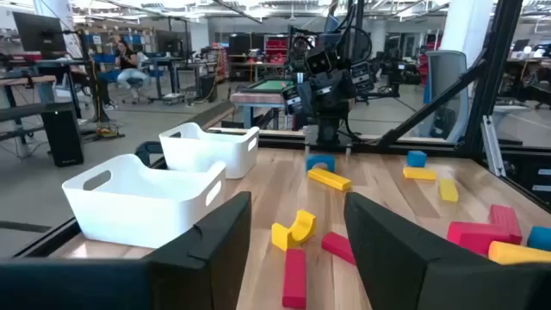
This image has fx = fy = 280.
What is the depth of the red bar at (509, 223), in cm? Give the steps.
Physical size ≈ 6.0 cm
Edges: (491, 205), (521, 235)
Apparent size = √((521 − 491)² + (235 − 205)²) = 42 px
Distance from the camera = focal length × physical size / apparent size = 280 × 6.0 / 42 = 40.0 cm
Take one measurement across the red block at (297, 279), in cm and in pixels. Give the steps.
Physical size ≈ 2.3 cm
Edges: (284, 279), (306, 279)
Apparent size = 306 − 284 = 22 px
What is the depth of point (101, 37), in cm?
428.2
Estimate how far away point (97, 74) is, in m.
4.122
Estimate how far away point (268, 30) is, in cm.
444.5
